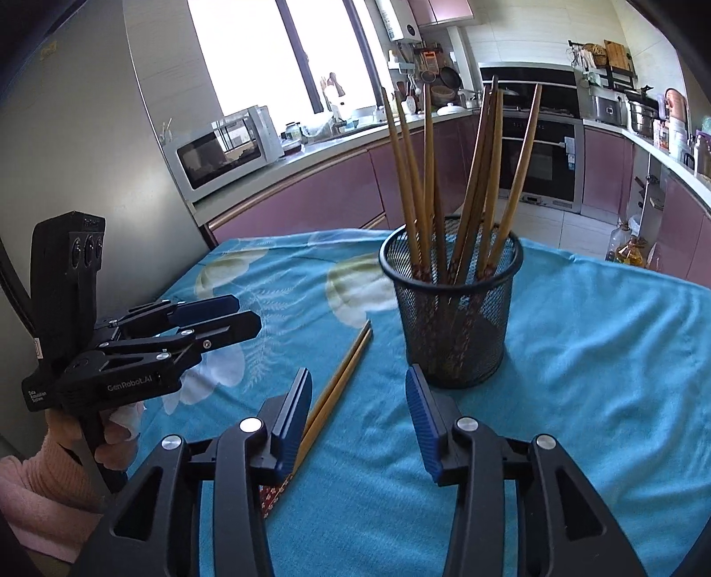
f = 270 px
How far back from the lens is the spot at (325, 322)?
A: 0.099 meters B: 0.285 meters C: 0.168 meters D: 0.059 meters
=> B
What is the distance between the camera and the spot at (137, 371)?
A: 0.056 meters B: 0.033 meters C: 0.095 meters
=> C
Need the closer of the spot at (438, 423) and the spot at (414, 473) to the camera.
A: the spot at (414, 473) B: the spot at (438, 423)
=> B
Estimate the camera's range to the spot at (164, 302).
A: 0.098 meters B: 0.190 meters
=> B
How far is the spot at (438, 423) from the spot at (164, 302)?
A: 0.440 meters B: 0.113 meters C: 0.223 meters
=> C
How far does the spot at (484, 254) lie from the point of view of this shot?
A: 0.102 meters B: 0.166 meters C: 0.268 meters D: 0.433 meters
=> B
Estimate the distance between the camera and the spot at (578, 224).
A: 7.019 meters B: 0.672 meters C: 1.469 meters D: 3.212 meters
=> C
